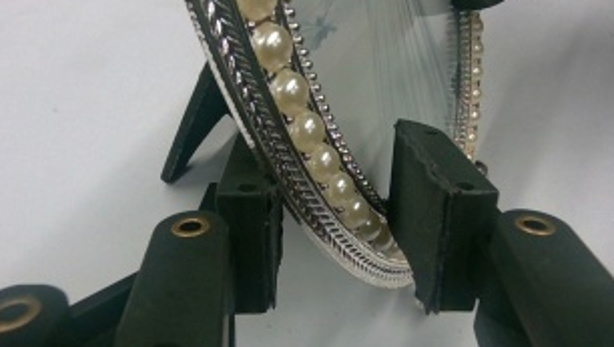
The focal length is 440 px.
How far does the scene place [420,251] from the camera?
87 millimetres

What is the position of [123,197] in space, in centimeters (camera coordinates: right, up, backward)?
(-7.7, -1.0, -18.2)

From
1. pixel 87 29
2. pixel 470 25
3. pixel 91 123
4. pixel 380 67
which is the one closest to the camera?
pixel 380 67

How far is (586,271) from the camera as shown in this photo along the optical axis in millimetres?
63

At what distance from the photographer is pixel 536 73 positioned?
21.6 centimetres

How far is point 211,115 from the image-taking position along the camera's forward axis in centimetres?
18.1

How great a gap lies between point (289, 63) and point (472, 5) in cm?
8.5

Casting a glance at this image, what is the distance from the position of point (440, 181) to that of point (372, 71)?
0.039 metres

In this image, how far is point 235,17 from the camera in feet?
0.238

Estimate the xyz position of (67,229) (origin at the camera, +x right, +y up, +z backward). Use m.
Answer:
(-0.096, -0.022, -0.173)

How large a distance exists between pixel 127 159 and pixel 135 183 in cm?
1.5

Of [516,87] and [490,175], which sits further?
[516,87]

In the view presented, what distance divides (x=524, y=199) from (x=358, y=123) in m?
0.103

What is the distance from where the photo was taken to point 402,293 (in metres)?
0.150

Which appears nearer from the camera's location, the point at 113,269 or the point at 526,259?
the point at 526,259

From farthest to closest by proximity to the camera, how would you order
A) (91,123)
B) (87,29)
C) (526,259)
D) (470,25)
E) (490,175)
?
(87,29) → (91,123) → (490,175) → (470,25) → (526,259)

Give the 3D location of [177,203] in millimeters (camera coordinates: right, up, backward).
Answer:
(-53, -12, -178)

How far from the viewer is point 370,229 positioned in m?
0.095

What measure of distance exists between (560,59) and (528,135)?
0.062m

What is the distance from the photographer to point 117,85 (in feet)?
0.742

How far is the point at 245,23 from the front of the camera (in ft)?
0.241

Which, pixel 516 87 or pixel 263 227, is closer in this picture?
pixel 263 227
